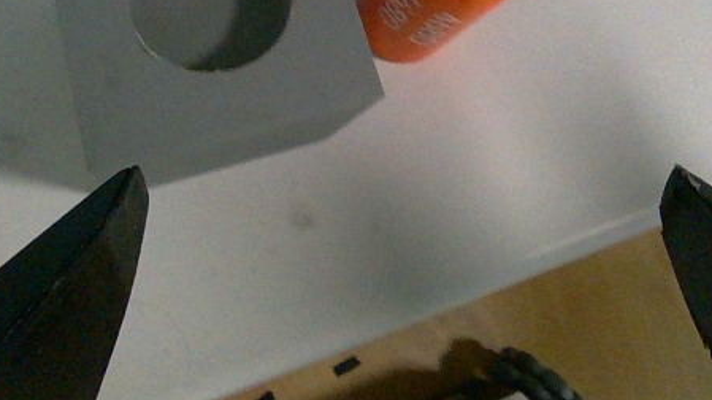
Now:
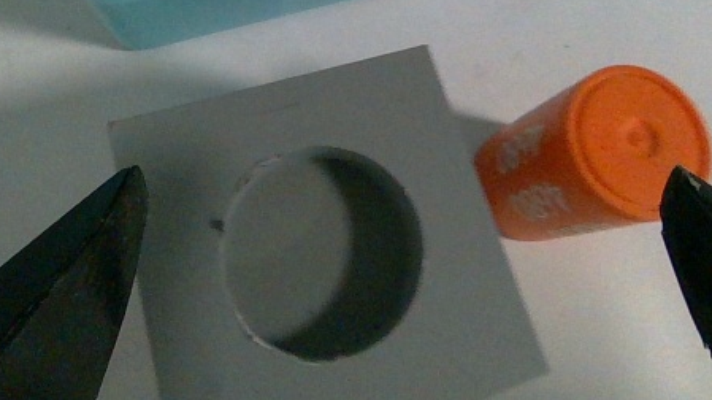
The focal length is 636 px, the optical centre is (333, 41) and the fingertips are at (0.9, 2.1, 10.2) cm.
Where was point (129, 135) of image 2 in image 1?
out of view
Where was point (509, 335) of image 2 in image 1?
[357, 72]
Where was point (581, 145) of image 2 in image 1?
out of view
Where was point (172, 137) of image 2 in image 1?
out of view
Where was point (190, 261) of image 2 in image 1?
out of view
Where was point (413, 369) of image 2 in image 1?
[276, 84]
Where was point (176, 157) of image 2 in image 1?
out of view
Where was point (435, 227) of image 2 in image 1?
out of view
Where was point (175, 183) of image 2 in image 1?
out of view
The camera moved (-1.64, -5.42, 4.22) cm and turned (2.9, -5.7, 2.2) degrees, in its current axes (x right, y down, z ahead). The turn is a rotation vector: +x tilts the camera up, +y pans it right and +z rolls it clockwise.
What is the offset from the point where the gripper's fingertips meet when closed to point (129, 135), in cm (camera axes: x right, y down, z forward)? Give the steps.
Match in image 1: out of view, so can't triangulate
Depth by eye ≈ 15.9 cm
Right of the camera = (x - centre x) · depth / focal length = (129 - 333) · 15.9 / 636 = -5.1 cm
Down from the camera = (y - centre y) · depth / focal length = (135 - 41) · 15.9 / 636 = 2.4 cm
From the fingertips = (right, down, depth) - fingertips = (-5.1, 2.4, 15.9) - (0.9, 2.1, 10.2) = (-6.0, 0.3, 5.7) cm
Between the fingers? no
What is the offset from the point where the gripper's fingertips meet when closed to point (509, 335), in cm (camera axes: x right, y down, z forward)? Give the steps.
Match in image 1: (357, 72)
Lens distortion: small
Corrected for the turn = (357, 72) rotated by (-2.9, 5.7, -2.2) degrees = (423, 103)
Shift in y = 103 - 335 = -232 px
Pixels from centre = 103 - 41 = 62 px
Depth = (focal length · move down - pixels from centre · move ahead) / shift = (636 · (-5.42) - 62 · 4.22) / (-232) = (-3447.12 - 261.64) / (-232) = -3708.76 / (-232) = 16.0 cm
Right of the camera = (x - centre x) · depth / focal length = (509 - 333) · 16.0 / 636 = 4.4 cm
Down from the camera = (y - centre y) · depth / focal length = (335 - 41) · 16.0 / 636 = 7.4 cm
From the fingertips = (right, down, depth) - fingertips = (4.4, 7.4, 16.0) - (0.9, 2.1, 10.2) = (3.5, 5.3, 5.8) cm
Between the fingers? no
